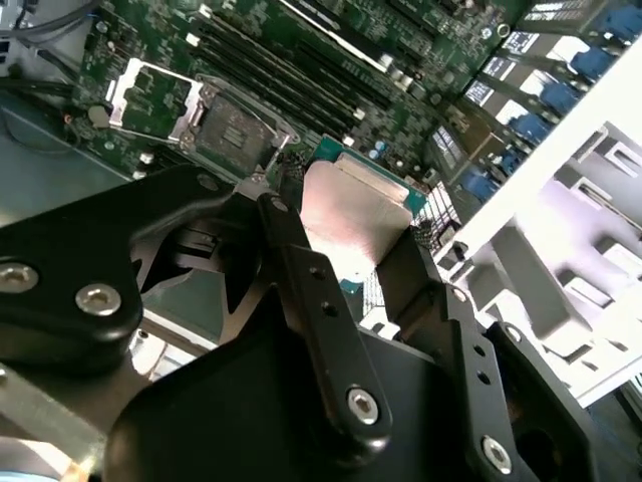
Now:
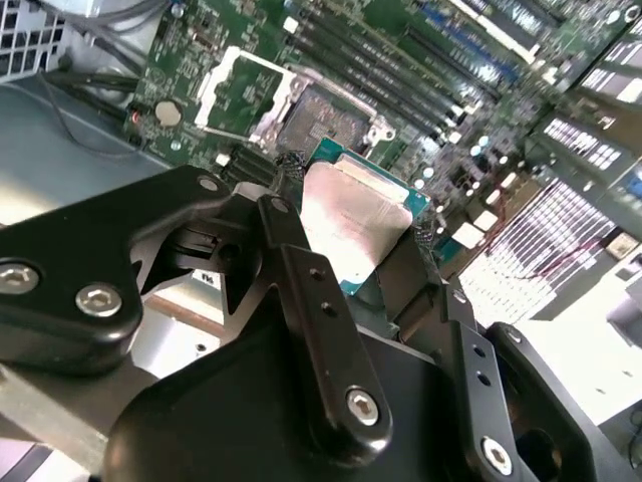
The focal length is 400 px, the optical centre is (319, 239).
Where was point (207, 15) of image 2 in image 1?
[126, 31]
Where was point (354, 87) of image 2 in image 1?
[259, 95]
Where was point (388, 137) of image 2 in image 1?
[294, 140]
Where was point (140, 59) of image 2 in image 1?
[79, 69]
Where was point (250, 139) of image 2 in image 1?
[170, 140]
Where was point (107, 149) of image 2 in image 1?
[45, 146]
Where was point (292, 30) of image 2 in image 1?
[195, 44]
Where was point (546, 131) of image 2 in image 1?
[434, 137]
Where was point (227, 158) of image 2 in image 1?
[149, 157]
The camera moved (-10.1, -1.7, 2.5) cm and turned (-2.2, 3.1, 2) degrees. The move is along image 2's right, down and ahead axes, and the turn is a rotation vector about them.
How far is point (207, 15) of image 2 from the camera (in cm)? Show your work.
Same point in image 1: (126, 31)
Lens distortion: small
Without the rotation = (126, 31) rotated by (2.2, -3.1, -2) degrees = (86, 12)
Parallax in x = 86 - 207 = -121 px
Pixels from centre = 86 - 319 = -233 px
Depth = (focal length * move right - pixels from centre * move ahead) / parallax = (400 * (-10.1) - (-233) * 2.5) / (-121) = (-4040 - (-582.5)) / (-121) = -3457.5 / (-121) = 28.6 cm
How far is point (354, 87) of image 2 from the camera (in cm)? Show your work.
Same point in image 1: (259, 95)
Lens distortion: small
Without the rotation = (259, 95) rotated by (2.2, -3.1, -2) degrees = (230, 78)
Parallax in x = 230 - 354 = -124 px
Pixels from centre = 230 - 319 = -89 px
Depth = (focal length * move right - pixels from centre * move ahead) / parallax = (400 * (-10.1) - (-89) * 2.5) / (-124) = (-4040 - (-222.5)) / (-124) = -3817.5 / (-124) = 30.8 cm
